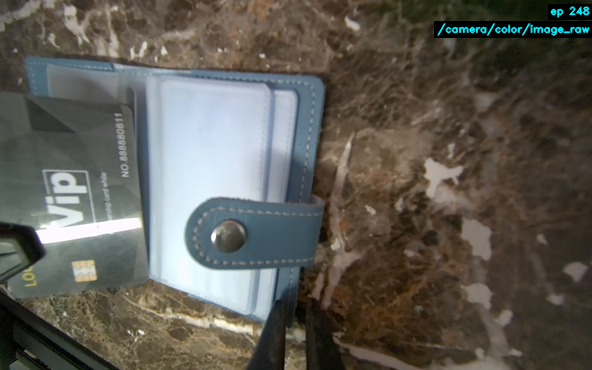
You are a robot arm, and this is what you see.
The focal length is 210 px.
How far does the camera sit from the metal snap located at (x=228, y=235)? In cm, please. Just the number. 6.1
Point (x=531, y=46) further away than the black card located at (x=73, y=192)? no
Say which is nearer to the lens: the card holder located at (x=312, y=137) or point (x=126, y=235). card holder located at (x=312, y=137)
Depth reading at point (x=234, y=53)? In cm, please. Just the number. 8.7
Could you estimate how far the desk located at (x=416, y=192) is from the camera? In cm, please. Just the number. 7.6
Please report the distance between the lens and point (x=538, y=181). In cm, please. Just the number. 6.5
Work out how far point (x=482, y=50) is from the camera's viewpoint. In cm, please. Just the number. 6.4
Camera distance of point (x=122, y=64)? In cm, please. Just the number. 10.4
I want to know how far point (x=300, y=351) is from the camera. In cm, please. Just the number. 10.2
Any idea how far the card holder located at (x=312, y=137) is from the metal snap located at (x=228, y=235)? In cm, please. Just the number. 4.4
